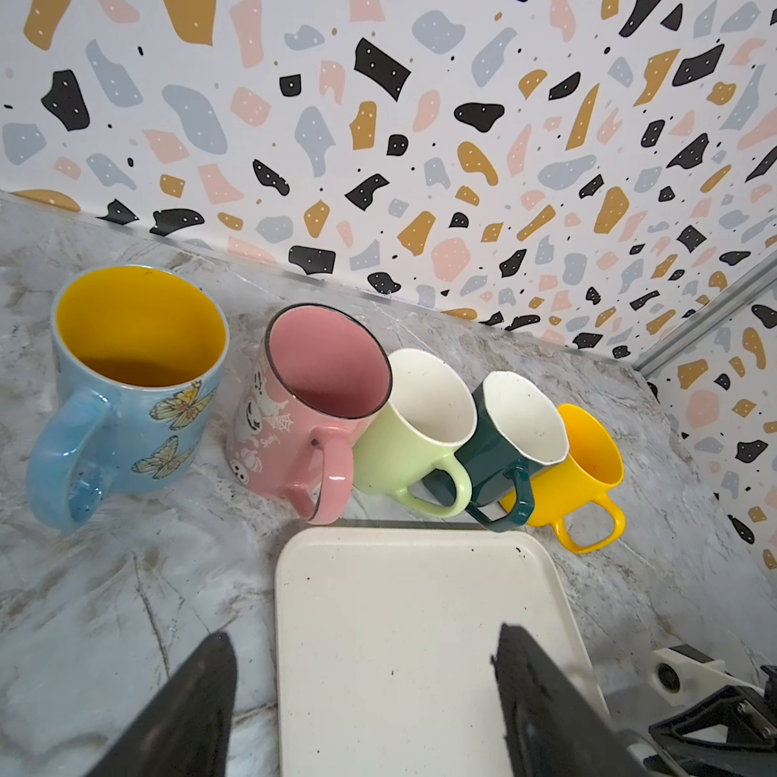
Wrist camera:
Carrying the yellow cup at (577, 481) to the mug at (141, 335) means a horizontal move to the left in the frame.
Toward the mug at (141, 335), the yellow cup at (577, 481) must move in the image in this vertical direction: up.
